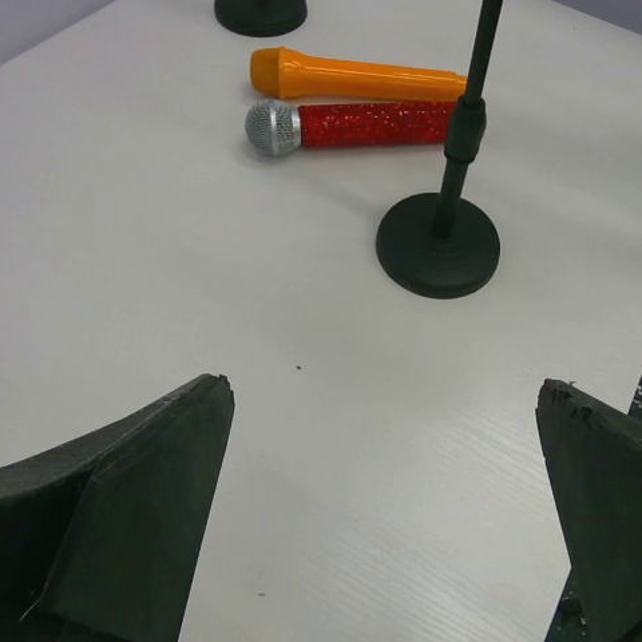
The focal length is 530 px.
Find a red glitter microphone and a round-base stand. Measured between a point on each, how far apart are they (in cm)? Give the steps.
Red glitter microphone: pixel (278, 126), depth ≈ 47.3 cm
Round-base stand: pixel (439, 268), depth ≈ 43.8 cm
Gap across the image ≈ 19.4 cm
Depth gap = 47.3 − 43.8 = 3.5 cm
Straight-line distance = √(gap across the image² + depth gap²) = √(19.4² + 3.5²) = 19.7 cm
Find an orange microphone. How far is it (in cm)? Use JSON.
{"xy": [284, 72], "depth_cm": 51.7}
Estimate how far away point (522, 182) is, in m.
0.52
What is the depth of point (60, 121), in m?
0.51
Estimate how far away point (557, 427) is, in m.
0.13
